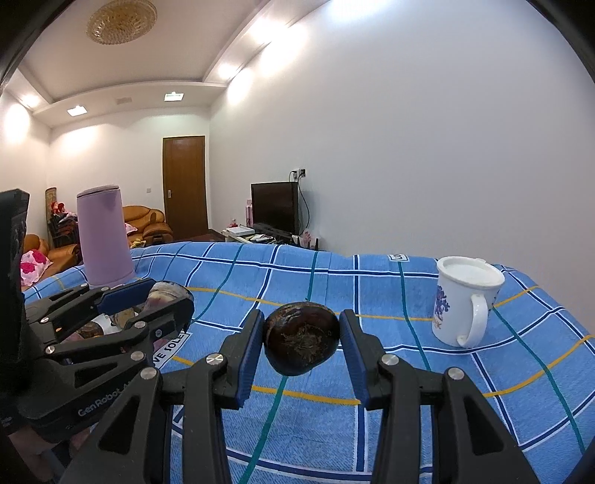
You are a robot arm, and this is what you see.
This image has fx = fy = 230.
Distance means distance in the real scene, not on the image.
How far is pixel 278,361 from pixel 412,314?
27.3 centimetres.
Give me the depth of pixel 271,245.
44.1 centimetres.
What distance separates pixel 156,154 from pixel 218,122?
134.2 centimetres.
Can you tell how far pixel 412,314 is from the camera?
31.0 centimetres.
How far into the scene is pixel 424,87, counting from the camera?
86.6 centimetres.
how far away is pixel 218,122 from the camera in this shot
329.0 centimetres.
